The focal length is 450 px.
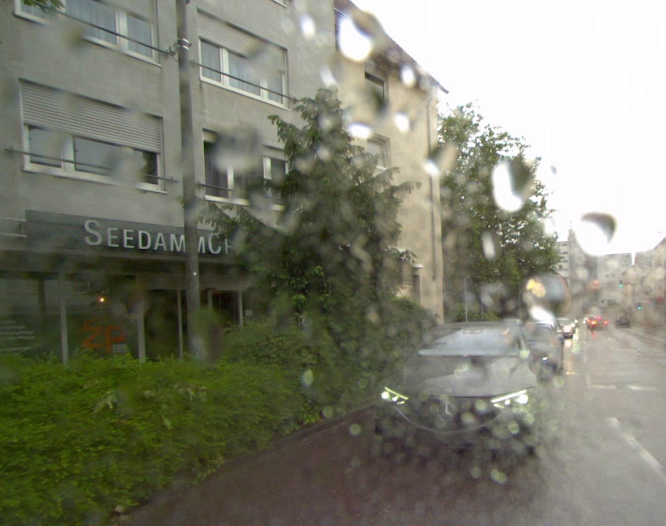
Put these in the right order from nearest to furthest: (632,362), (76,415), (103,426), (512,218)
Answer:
(103,426) < (76,415) < (632,362) < (512,218)

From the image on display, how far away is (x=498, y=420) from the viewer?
4146 millimetres

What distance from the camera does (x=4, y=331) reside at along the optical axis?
11.2 metres

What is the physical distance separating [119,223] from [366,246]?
4.88 m

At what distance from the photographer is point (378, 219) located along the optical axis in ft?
28.2

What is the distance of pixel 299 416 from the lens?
19.9 ft

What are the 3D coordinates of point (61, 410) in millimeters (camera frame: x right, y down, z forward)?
(-2234, 1295, 4312)

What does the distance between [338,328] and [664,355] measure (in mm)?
15262

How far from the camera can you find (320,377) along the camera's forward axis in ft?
22.1

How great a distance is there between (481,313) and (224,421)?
17816 millimetres

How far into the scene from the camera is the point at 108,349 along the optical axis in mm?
12100

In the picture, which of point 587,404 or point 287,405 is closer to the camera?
point 287,405

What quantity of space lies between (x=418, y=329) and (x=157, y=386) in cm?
768

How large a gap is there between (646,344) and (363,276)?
2107cm

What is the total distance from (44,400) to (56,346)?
811cm

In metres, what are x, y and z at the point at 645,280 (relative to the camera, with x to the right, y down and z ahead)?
(43.97, 1.86, 54.89)

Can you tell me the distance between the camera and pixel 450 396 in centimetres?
450

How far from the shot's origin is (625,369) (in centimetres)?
1172

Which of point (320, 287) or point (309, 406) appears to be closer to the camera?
point (309, 406)

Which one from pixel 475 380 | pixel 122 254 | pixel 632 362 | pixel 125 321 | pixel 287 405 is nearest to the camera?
pixel 475 380

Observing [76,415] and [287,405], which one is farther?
[287,405]

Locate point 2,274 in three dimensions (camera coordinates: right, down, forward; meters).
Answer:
(-6.68, 0.38, 11.33)

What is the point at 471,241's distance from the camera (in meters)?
23.6
